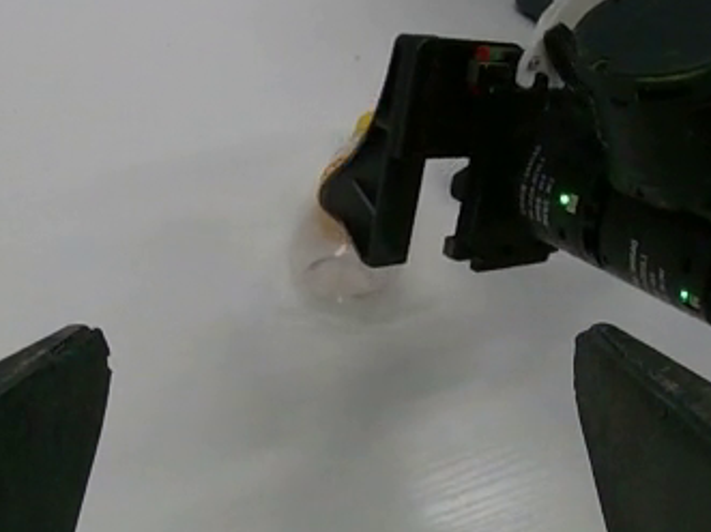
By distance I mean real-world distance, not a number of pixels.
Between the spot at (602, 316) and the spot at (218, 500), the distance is 28 cm.
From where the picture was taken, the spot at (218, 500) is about 44 cm away.
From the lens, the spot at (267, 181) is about 55 cm away.
